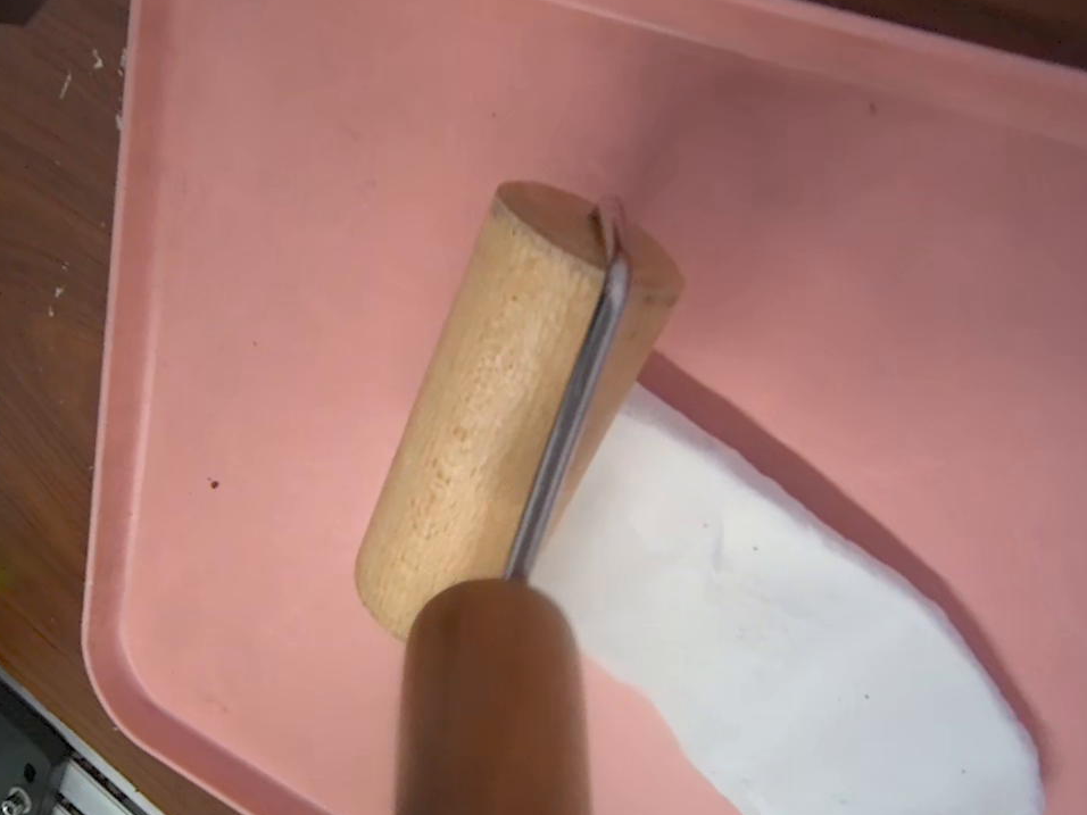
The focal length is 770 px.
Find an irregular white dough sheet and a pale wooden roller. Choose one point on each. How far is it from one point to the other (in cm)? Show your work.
Irregular white dough sheet: at (822, 695), depth ≈ 19.2 cm
Pale wooden roller: at (511, 339), depth ≈ 13.4 cm
Offset across the image ≈ 11.1 cm
Depth offset = 19.2 − 13.4 = 5.8 cm
Distance = √(offset across the image² + depth offset²) = √(11.1² + 5.8²) = 12.5 cm
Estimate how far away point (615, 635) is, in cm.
21.0
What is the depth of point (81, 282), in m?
0.259
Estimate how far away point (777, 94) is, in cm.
17.0
